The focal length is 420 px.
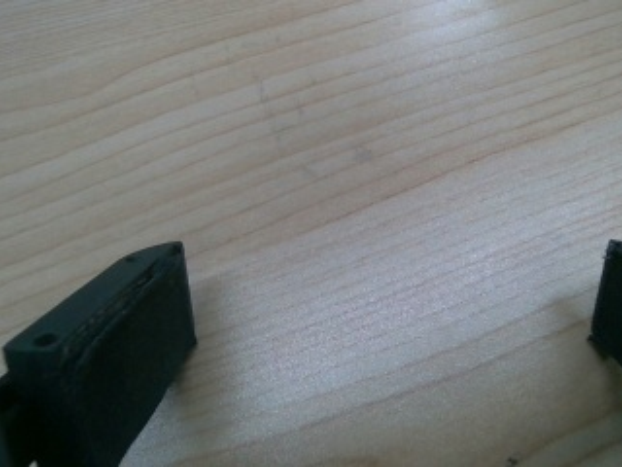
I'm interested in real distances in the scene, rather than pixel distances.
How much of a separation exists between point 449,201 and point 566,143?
4.0cm

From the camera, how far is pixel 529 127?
0.386 ft

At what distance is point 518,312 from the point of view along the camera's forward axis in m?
0.095

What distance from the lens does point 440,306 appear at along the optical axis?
98 millimetres

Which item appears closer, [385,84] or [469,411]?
[469,411]

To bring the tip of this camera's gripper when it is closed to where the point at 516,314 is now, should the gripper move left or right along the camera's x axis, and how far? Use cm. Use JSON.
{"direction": "right", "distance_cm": 2.9}

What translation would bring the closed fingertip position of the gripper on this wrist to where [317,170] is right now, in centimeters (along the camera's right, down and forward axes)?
(-1.8, -2.5, 0.5)

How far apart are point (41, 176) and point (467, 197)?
11.8 cm

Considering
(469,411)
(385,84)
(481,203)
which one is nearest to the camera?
(469,411)

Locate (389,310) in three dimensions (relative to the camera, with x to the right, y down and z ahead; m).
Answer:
(0.019, 0.018, 0.099)

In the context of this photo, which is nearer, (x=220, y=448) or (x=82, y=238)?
(x=220, y=448)

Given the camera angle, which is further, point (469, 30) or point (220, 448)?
point (469, 30)

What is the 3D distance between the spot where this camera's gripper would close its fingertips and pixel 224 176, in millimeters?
50

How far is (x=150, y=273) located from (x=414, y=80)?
0.097 meters

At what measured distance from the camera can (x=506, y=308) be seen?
9.6 centimetres

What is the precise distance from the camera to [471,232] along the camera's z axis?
10.5 centimetres

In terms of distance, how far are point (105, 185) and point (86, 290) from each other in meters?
0.061

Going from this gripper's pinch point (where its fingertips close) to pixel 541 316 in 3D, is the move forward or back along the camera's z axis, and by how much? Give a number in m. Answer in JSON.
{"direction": "back", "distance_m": 0.018}

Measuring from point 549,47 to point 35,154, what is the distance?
6.33 inches

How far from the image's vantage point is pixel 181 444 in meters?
0.091

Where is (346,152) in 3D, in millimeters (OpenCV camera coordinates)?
(10, -23, 119)

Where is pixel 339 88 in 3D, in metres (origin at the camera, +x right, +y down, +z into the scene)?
(0.009, -0.045, 0.130)

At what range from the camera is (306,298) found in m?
0.102

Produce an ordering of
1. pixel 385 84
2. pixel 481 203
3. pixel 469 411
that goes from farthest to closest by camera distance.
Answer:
pixel 385 84
pixel 481 203
pixel 469 411

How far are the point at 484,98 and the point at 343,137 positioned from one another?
4.5cm

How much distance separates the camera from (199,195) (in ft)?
0.385

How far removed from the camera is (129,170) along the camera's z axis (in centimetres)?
12.3
